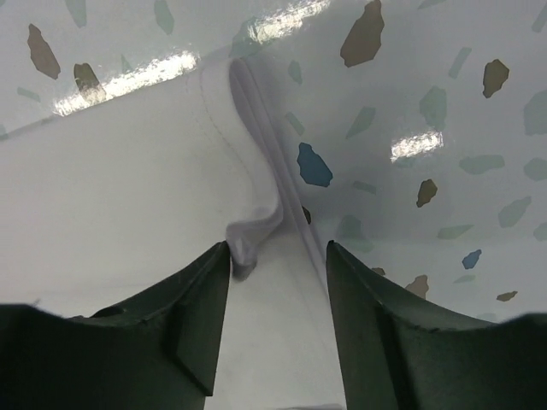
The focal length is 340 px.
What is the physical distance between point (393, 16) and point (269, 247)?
107 mm

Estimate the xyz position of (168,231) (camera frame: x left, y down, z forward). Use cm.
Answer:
(5.6, 1.1, 16.9)

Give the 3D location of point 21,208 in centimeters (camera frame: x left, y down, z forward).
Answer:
(14.0, -0.1, 18.0)

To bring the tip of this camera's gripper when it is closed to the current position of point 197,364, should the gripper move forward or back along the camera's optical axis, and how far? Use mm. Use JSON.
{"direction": "back", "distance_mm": 58}

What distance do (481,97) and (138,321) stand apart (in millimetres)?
133

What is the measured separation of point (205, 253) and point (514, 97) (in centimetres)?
12.8

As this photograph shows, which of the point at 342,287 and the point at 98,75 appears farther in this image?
the point at 98,75

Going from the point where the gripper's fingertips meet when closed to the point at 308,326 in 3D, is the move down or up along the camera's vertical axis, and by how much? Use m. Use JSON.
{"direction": "down", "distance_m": 0.046}

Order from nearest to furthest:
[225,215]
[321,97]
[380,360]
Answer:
[380,360], [321,97], [225,215]

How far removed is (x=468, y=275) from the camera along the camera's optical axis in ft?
0.514

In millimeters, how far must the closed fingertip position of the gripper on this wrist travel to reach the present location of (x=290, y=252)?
15

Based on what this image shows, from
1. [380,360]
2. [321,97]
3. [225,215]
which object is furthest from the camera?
[225,215]

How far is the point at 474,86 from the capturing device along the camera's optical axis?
122mm

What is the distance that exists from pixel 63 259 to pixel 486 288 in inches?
8.87

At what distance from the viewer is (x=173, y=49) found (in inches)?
5.22

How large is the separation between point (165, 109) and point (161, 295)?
0.087 m

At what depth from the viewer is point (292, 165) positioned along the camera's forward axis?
0.480ft

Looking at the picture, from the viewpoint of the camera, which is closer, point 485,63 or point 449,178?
point 485,63

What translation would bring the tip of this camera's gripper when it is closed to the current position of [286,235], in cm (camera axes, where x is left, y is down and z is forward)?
(-0.4, -0.6, 0.9)

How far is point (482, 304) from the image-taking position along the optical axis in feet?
0.534

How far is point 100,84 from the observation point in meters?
0.143

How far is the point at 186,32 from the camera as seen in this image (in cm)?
12.9

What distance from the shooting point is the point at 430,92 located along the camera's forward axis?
125 millimetres

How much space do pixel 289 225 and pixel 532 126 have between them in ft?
0.338

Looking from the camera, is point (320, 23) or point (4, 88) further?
point (4, 88)

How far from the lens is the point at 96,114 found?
0.490 feet

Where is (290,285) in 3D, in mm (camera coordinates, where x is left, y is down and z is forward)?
(-5, 38, 172)
